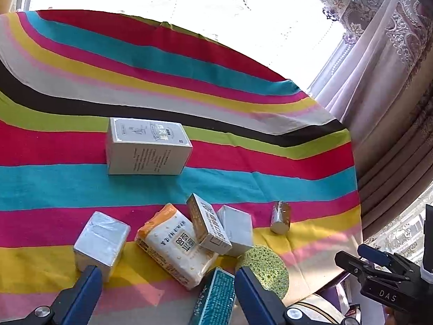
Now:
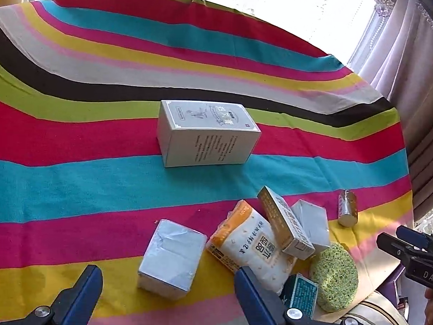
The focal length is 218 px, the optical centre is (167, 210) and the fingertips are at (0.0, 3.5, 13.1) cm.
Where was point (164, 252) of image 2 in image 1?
[92, 235]
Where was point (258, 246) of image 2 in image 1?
[178, 240]
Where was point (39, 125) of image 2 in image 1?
[8, 131]
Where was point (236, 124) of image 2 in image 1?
[171, 139]
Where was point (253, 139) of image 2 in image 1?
[186, 153]
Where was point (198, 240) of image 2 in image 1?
[123, 229]
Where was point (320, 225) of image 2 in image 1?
[244, 228]
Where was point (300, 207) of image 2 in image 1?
[224, 211]
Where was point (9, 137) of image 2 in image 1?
out of view
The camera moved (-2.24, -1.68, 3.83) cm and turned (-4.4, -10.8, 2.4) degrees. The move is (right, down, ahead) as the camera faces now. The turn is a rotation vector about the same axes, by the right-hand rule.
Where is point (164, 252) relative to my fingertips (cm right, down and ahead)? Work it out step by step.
Same point in image 1: (92, 235)
Lens distortion: small
Without the rotation = (92, 235) rotated by (4.4, 10.8, -2.4) degrees = (137, 220)
Disparity in y = 220 - 252 = -32 px
Pixels from centre = 220 - 210 = 10 px
Depth = (focal length × move down - pixels from centre × move ahead) / disparity = (218 × (-1.68) - 10 × 3.83) / (-32) = (-366.24 - 38.3) / (-32) = -404.54 / (-32) = 12.6 cm
Right of the camera = (x - centre x) × depth / focal length = (164 - 167) × 12.6 / 218 = -0.2 cm
Down from the camera = (y - centre y) × depth / focal length = (252 - 210) × 12.6 / 218 = 2.4 cm
From the fingertips = (right, down, depth) - fingertips = (-0.2, 2.4, 12.6) - (0.0, 3.5, 13.1) = (-0.2, -1.1, -0.5) cm
Between the fingers? maybe
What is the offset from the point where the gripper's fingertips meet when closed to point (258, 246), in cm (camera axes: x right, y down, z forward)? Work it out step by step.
Same point in image 1: (178, 240)
Lens distortion: too large to triangulate
Depth by eye ≈ 15.9 cm
Right of the camera ≈ 7.1 cm
Down from the camera ≈ 2.8 cm
From the fingertips = (right, down, depth) - fingertips = (7.1, 2.8, 15.9) - (0.0, 3.5, 13.1) = (7.1, -0.7, 2.8) cm
Between the fingers? no
